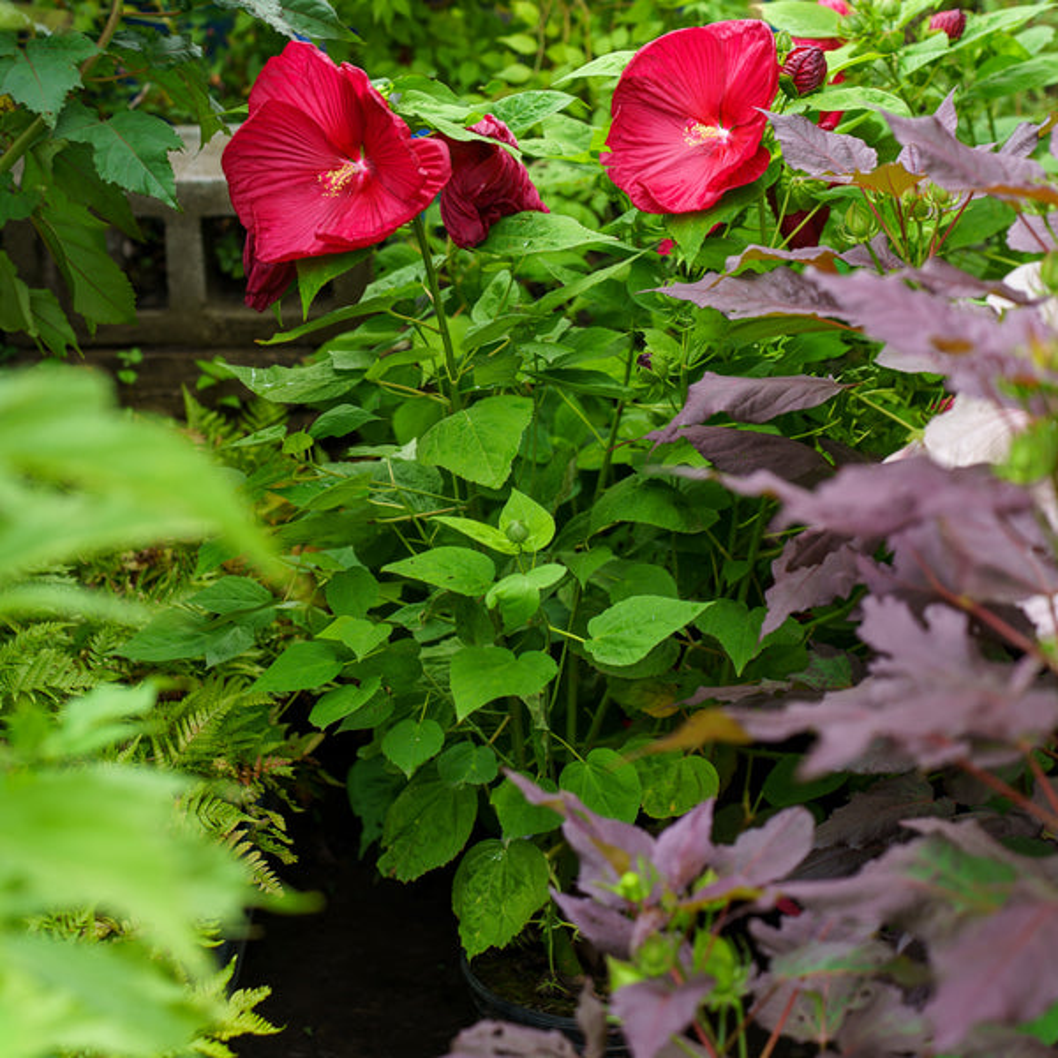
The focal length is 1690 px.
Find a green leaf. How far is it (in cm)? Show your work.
Pixel: (540, 235)
Edges: (478, 247), (616, 238)
Size in the image = sqrt((616 - 478)**2 + (247 - 238)**2) = 138 px
Real size ~ 13.9 cm
Depth = focal length * real size / size in the image = 1690 * 13.9 / 138 = 170.2 cm
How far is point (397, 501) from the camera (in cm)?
183.2
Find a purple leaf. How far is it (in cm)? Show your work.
Pixel: (937, 330)
Edges: (812, 281), (1050, 372)
Size in the image = sqrt((1050 - 812)**2 + (372 - 281)**2) = 255 px
Real size ~ 18.0 cm
Depth = focal length * real size / size in the image = 1690 * 18.0 / 255 = 119.3 cm
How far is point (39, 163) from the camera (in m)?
1.946
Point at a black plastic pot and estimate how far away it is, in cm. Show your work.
Pixel: (531, 1014)
Edges: (462, 974), (628, 1053)
Size in the image = sqrt((628 - 462)**2 + (1053 - 974)**2) = 184 px
Real size ~ 19.3 cm
Depth = focal length * real size / size in the image = 1690 * 19.3 / 184 = 177.3 cm
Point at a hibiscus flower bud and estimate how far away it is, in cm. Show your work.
Pixel: (485, 184)
Edges: (468, 249), (501, 122)
Size in the image = sqrt((501 - 468)**2 + (249 - 122)**2) = 131 px
Real size ~ 13.2 cm
Depth = focal length * real size / size in the image = 1690 * 13.2 / 131 = 170.3 cm
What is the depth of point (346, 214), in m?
1.640
